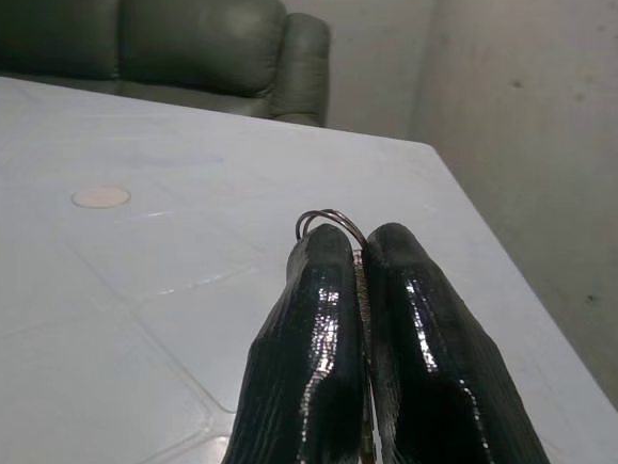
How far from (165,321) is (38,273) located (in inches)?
3.87

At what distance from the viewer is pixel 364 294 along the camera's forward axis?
0.289ft

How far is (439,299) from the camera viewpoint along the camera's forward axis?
68 mm

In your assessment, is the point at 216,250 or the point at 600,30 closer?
the point at 216,250

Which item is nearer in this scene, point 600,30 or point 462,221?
point 462,221

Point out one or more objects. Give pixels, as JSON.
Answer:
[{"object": "thin metal ring", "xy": [330, 221]}]

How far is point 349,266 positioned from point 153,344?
0.192 metres

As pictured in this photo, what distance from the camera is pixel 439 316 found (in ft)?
0.216

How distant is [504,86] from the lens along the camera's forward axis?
807 mm

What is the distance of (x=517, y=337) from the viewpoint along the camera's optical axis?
0.284 metres

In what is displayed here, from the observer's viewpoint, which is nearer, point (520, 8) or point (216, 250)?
point (216, 250)

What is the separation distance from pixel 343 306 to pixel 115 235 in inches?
12.15

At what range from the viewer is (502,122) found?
796 millimetres

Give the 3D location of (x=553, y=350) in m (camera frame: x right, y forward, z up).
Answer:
(0.160, 0.276, -0.077)

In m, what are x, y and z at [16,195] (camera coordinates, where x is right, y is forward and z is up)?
(-0.252, 0.371, 0.031)

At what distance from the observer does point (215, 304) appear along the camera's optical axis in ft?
0.902

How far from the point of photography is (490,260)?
37.7 centimetres
